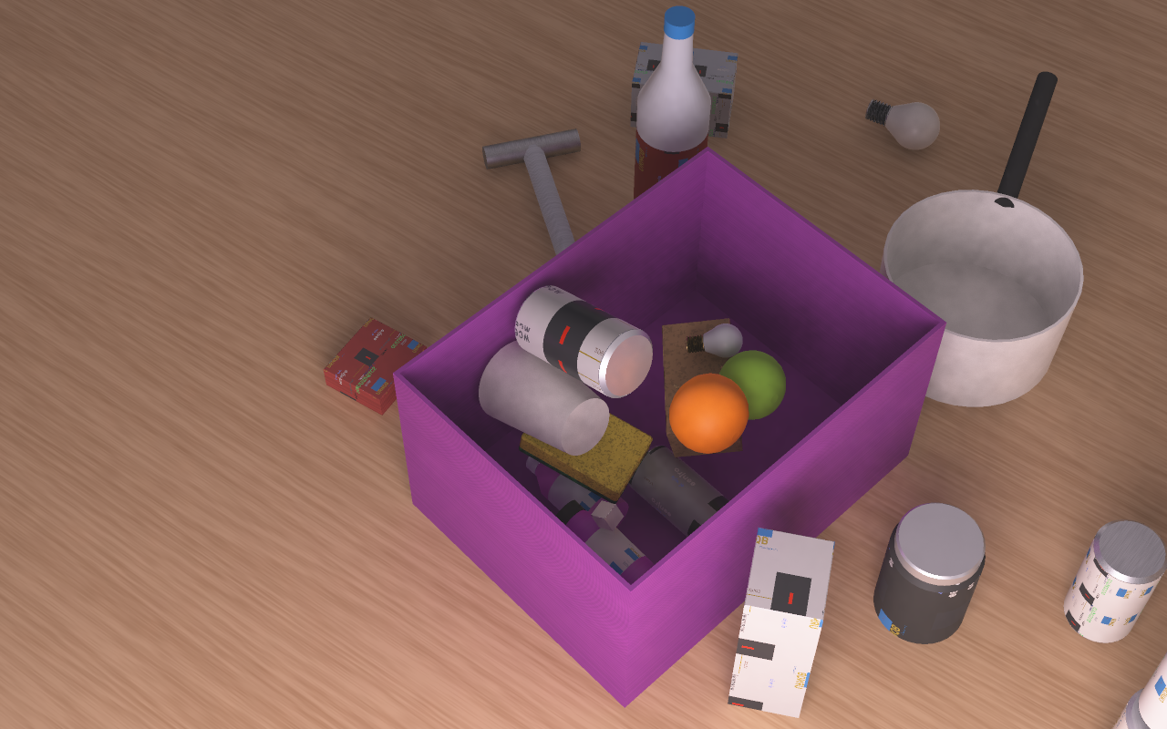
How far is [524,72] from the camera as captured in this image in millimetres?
2015

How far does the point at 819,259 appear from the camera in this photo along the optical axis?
160.1cm

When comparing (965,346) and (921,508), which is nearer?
(921,508)

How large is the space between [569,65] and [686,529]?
26.76 inches

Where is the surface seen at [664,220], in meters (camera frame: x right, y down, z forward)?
(0.080, -0.143, 1.662)

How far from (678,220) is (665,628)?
43.4 centimetres

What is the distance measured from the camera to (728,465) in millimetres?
1680

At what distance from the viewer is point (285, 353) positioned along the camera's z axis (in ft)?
5.79

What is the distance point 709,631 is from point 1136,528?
1.302 ft

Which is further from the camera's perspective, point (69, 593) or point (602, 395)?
point (602, 395)

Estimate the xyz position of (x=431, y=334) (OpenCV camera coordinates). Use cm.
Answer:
(-16.1, -3.1, 178.0)

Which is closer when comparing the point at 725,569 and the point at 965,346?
the point at 725,569

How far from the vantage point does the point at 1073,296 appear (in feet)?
5.57

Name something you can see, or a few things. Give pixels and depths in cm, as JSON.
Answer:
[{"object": "can", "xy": [1115, 580], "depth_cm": 147.8}]

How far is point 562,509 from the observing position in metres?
1.57

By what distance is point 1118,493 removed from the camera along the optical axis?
1665 millimetres

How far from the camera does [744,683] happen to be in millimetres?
1490

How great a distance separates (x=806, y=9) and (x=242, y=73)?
2.284 feet
